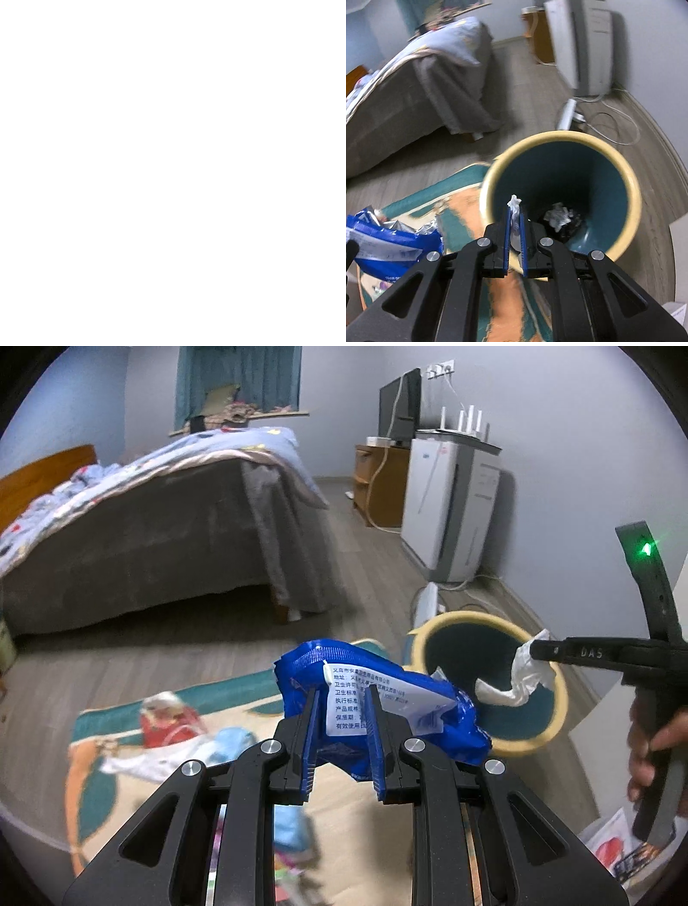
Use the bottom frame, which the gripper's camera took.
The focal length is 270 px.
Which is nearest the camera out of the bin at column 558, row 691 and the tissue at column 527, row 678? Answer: tissue
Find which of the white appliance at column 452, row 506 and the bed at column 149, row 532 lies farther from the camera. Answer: white appliance
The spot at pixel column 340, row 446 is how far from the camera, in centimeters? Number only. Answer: 243.3
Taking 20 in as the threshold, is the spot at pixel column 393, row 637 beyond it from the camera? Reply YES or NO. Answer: YES
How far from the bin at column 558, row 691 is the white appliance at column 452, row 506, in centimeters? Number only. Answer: 75.2
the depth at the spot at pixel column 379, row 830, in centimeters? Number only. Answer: 19.9
